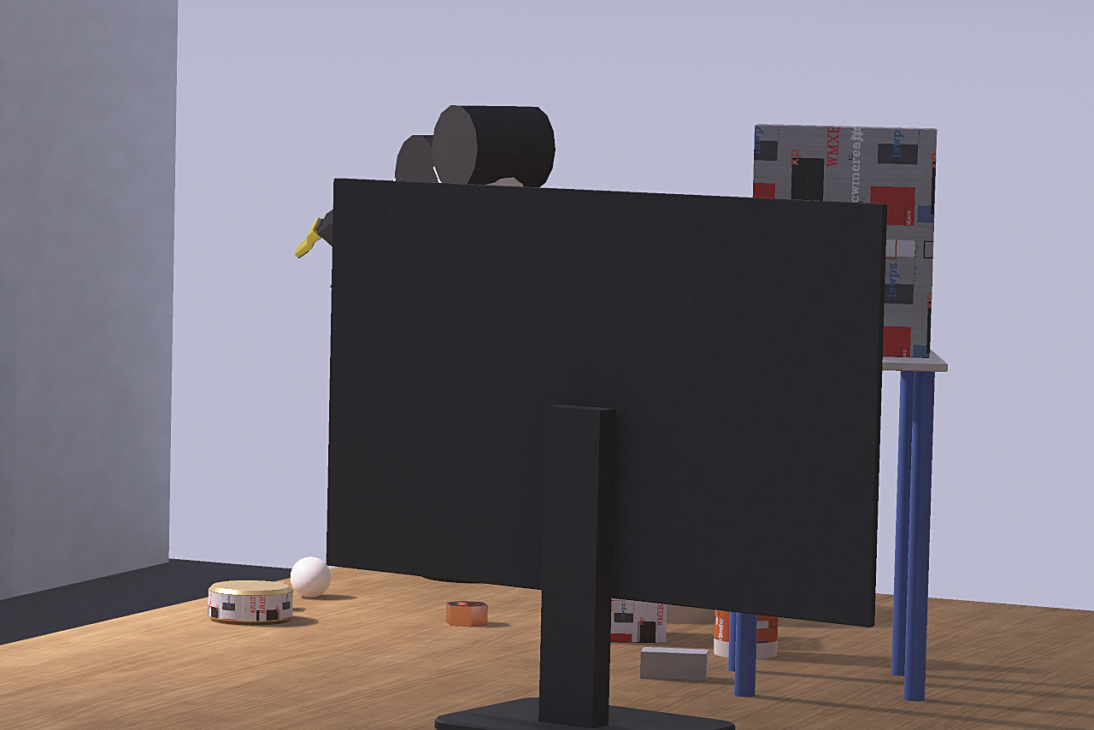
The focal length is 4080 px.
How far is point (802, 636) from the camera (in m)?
4.094
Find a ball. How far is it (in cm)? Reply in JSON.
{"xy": [310, 577], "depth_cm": 427.0}
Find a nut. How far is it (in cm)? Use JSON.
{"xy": [467, 614], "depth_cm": 410.5}
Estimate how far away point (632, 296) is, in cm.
343.5
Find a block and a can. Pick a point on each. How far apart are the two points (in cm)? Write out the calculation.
Block: at (674, 663), depth ≈ 378.8 cm
Can: at (250, 603), depth ≈ 407.4 cm
Difference in the image plane ≈ 41.6 cm
Depth difference = 407.4 - 378.8 = 28.6 cm
Distance = √(difference in the image plane² + depth difference²) = √(41.6² + 28.6²) = 50.5 cm
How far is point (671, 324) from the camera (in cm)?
341.4
